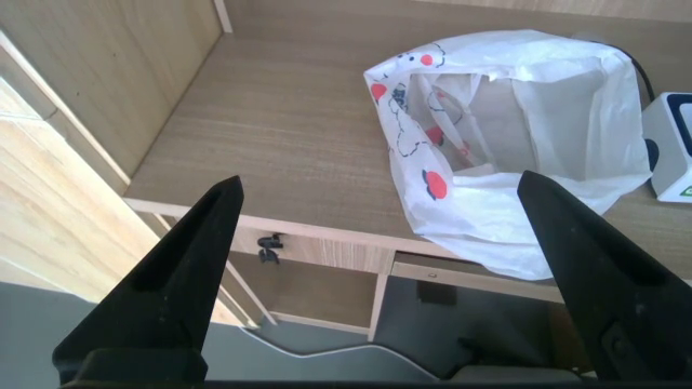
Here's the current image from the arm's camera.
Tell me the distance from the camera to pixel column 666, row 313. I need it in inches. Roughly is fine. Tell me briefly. Around 3 inches.
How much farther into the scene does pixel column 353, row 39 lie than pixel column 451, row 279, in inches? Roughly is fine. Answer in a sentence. That's about 3 inches.
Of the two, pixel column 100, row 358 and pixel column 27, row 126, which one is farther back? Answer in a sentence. Pixel column 27, row 126 sits farther back.
